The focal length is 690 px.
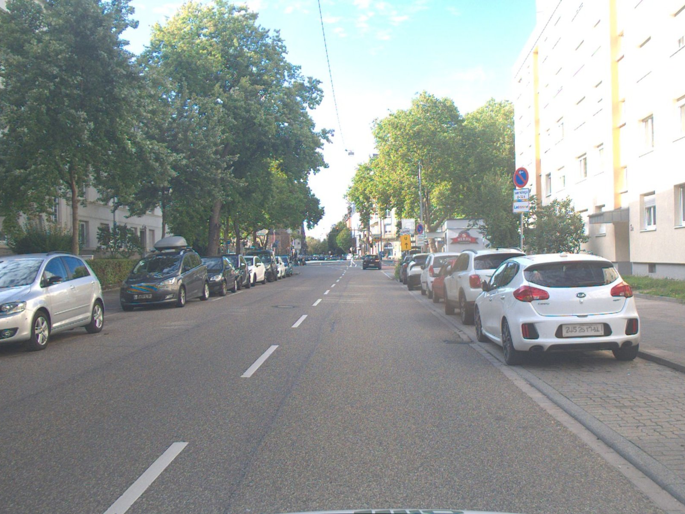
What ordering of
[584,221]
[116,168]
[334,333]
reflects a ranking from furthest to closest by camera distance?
1. [584,221]
2. [116,168]
3. [334,333]

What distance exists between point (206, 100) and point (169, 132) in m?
7.34

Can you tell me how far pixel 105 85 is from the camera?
22640 millimetres

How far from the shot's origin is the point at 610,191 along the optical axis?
100 ft

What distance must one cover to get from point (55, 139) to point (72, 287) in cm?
1083

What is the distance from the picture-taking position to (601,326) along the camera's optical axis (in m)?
8.88

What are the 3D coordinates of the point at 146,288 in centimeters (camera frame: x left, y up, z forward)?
(566, -85, 2021)

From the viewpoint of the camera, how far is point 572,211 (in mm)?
32656

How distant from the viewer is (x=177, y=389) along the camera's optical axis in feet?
25.4

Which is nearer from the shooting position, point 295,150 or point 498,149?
point 295,150

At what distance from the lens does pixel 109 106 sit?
22597 mm

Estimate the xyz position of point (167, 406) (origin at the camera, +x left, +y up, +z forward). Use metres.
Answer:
(1.72, -1.40, 6.90)

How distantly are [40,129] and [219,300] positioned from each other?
24.5ft

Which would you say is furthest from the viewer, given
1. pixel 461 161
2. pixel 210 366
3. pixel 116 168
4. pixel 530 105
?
pixel 461 161

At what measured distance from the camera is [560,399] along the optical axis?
722cm

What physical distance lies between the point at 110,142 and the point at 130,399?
18.5 metres

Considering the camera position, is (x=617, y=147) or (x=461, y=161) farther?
(x=461, y=161)

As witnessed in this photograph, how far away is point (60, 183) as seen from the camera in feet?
72.6

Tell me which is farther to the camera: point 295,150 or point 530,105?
point 530,105

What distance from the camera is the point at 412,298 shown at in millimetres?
24186

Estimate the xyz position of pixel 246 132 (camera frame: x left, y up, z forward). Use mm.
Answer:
(6223, 7727, 45218)

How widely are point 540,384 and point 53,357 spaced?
695 cm

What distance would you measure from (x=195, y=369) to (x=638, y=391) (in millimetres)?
5366
